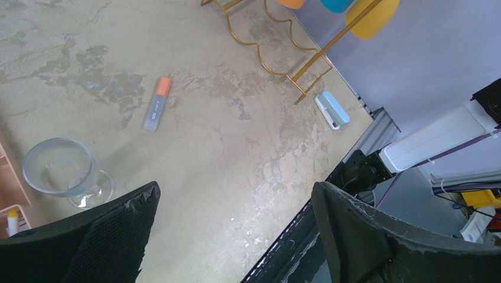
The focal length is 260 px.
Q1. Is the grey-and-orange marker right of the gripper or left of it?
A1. Left.

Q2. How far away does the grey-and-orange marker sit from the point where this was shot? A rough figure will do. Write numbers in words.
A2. Four hundred eighty-one millimetres.

